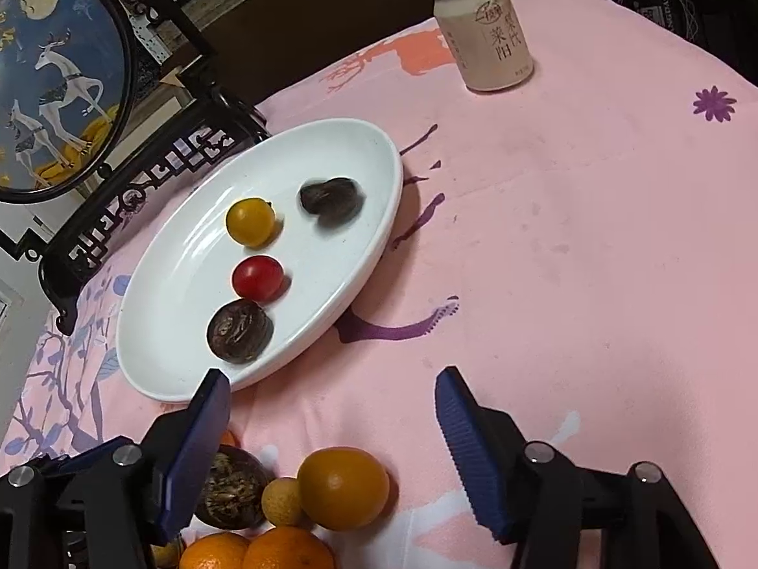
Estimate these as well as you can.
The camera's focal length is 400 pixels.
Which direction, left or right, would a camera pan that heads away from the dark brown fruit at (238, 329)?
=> right
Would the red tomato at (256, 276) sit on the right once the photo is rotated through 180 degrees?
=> yes
